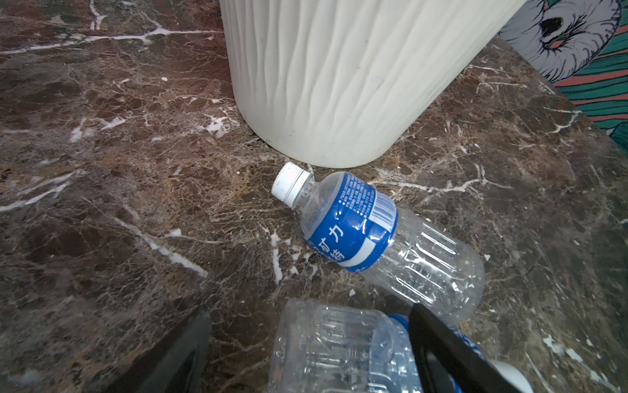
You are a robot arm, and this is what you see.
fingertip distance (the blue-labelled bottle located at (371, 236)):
7.1 centimeters.
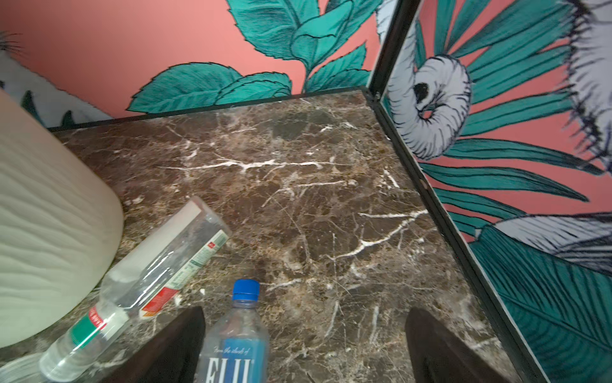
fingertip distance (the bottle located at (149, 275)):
21.9 centimeters.
